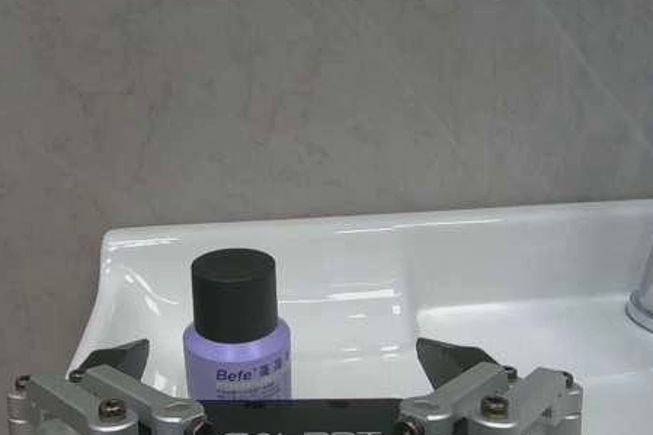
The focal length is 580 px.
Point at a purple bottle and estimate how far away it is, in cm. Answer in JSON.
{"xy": [237, 341], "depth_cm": 22.0}
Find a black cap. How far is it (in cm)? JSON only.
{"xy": [233, 280], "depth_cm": 21.9}
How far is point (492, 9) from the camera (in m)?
0.390
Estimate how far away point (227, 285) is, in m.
0.218
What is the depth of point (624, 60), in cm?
40.8
